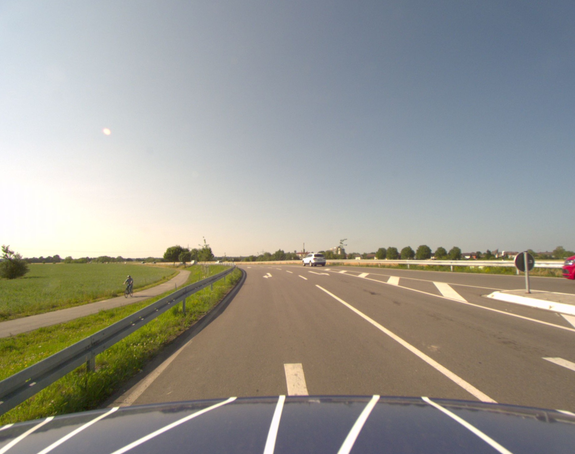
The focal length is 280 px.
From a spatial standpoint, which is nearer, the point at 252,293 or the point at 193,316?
the point at 193,316

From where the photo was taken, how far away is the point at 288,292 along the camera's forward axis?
12058 mm

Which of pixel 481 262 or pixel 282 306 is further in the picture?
pixel 481 262

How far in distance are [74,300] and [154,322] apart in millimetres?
16951

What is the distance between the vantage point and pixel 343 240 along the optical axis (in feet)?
149

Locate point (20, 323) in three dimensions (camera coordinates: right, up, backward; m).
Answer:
(-11.43, -4.14, -11.34)

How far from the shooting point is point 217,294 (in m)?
10.9

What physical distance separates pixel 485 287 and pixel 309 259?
77.7 ft

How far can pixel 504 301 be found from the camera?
8130 mm

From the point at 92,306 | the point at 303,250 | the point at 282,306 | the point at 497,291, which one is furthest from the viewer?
the point at 303,250

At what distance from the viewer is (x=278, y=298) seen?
10579 millimetres

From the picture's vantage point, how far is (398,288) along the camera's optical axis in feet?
39.2

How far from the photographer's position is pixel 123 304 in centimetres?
1734

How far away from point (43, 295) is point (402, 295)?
81.5 feet

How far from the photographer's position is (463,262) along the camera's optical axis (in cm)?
1822

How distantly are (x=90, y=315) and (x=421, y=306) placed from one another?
14666mm

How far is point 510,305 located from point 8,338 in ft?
48.3

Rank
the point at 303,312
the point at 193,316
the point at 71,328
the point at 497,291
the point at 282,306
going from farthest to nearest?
the point at 497,291 > the point at 71,328 > the point at 282,306 > the point at 303,312 > the point at 193,316

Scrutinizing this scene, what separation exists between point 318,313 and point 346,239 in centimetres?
3825

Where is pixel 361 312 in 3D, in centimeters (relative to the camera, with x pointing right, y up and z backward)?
(206, -240, -758)

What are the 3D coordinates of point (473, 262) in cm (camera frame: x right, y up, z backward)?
(1170, -227, -1747)

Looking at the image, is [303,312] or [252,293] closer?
[303,312]

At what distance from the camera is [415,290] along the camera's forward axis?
37.4ft
